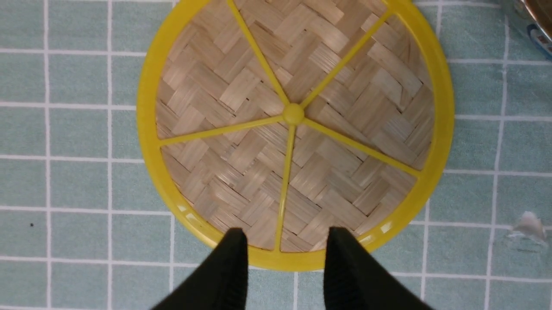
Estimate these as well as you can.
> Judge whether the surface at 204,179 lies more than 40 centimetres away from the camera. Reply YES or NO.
NO
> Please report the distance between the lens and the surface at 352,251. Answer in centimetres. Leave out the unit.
9.8
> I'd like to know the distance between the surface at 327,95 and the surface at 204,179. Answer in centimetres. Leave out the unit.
9.9
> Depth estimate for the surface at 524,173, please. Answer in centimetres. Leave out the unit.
28.2
